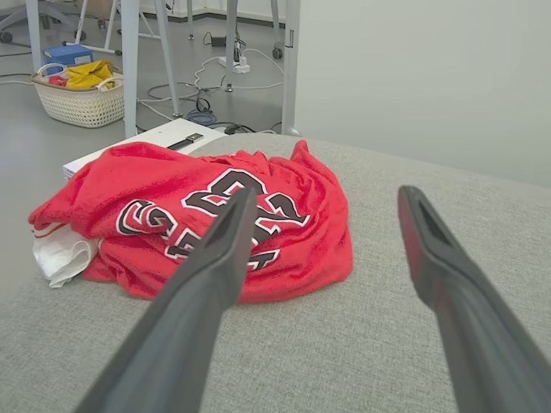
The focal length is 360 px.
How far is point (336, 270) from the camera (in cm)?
28.5
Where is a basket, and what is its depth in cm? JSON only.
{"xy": [89, 108], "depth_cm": 120.6}
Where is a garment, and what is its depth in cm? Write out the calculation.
Pixel: (141, 200)
Edges: (32, 224), (347, 220)
Size in pixels = √((347 - 32)² + (224 - 220)²) = 315 px
Real size ≈ 24.3 cm
Distance from the camera = focal length · real size / size in pixels = 360 · 24.3 / 315 = 27.8 cm
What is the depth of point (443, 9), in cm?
59.4
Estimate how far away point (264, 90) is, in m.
1.78
